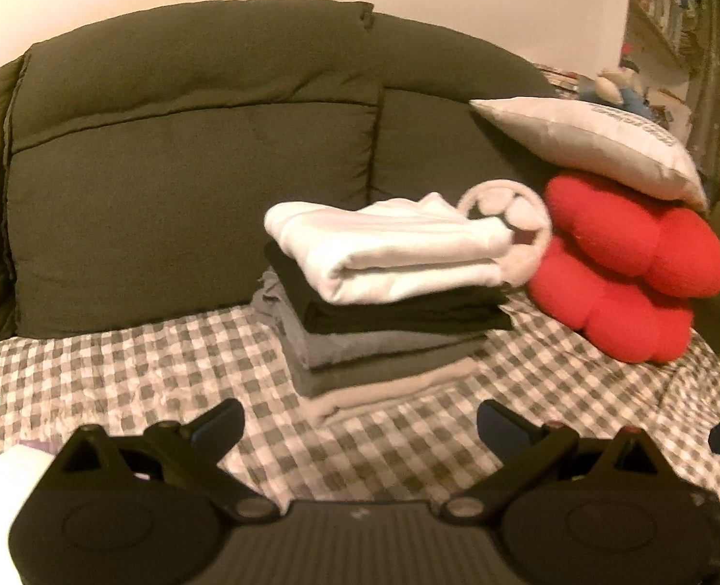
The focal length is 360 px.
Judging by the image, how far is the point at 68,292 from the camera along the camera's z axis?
0.360 m

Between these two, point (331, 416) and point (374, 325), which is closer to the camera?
point (374, 325)

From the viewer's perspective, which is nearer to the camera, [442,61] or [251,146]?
[251,146]

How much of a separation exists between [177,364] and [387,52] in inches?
22.03

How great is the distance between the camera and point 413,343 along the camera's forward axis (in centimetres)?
29.1

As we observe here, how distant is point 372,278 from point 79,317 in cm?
40.1

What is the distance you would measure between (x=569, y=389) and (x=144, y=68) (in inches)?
27.59

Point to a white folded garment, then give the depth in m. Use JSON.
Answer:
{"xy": [387, 248], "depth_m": 0.251}

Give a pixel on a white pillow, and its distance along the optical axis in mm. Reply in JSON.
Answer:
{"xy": [595, 142], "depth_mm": 386}

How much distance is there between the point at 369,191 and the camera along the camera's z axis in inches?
21.45

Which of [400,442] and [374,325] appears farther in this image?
[400,442]

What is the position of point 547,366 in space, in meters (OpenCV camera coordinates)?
(0.240, 0.090, 0.409)

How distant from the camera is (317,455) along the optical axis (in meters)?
0.311

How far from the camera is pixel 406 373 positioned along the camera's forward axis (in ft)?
1.077

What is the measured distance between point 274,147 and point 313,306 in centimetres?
28.5

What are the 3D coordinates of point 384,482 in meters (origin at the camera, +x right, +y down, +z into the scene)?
(0.022, 0.170, 0.291)

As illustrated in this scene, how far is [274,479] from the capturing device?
285mm

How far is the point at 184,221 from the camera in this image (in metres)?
0.405

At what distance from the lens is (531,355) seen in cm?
42.5
